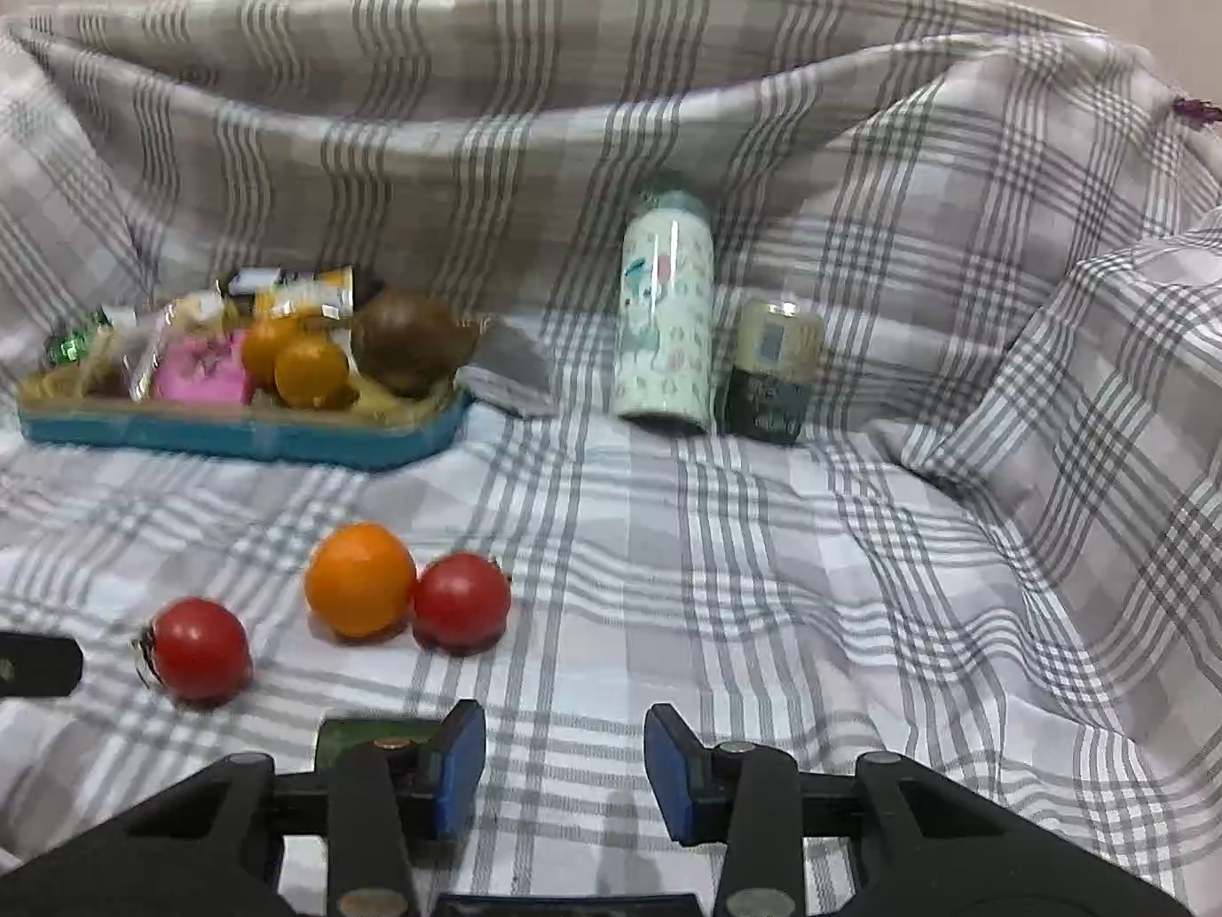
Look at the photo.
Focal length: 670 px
Compute the depth of the red tomato near (x=462, y=590) in camera coordinates.
[1] 13 inches
[2] 19 inches
[3] 6 inches
[4] 9 inches
[4]
is the red tomato near (x=462, y=590) over 3.1 inches wide
[1] Yes
[2] No
[2]
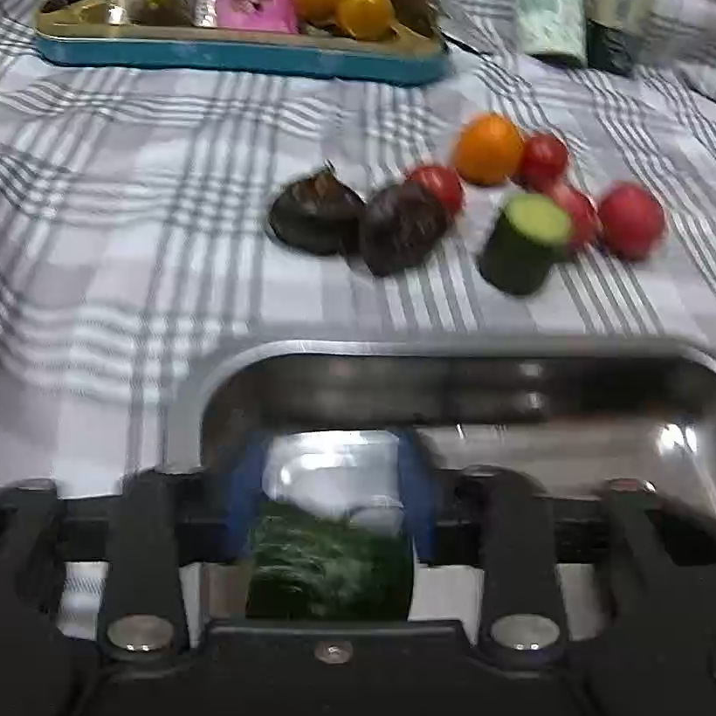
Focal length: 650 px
Compute the depth of the red tomato near (x=433, y=177) in camera coordinates.
[1] 19 inches
[2] 12 inches
[3] 8 inches
[2]
is the dark fruit near (x=404, y=221) over 1 inch wide
[1] No
[2] Yes
[2]
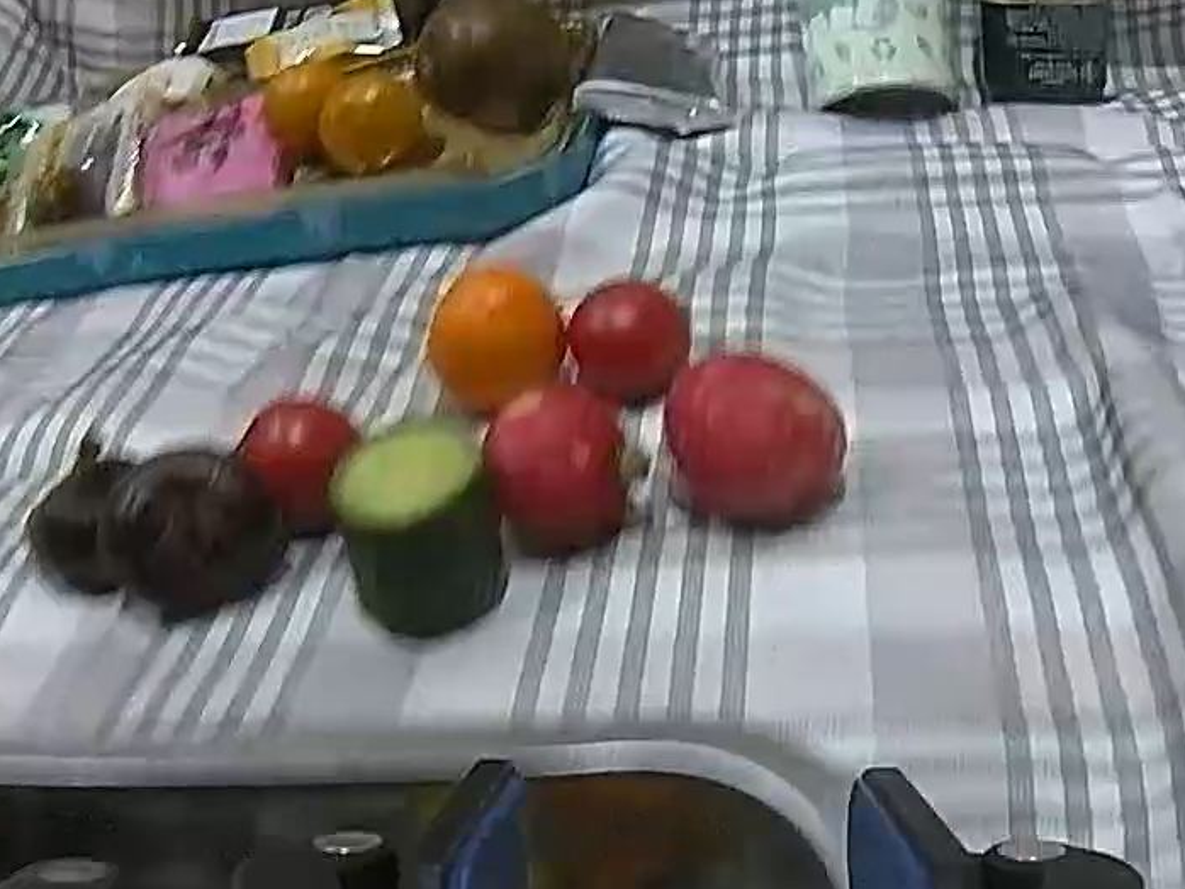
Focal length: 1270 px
Compute the depth of the blue tin tray in camera coordinates.
[1] 18 inches
[2] 12 inches
[1]
is the tomato near (x=629, y=338) over 3 inches wide
[1] No
[2] Yes
[1]
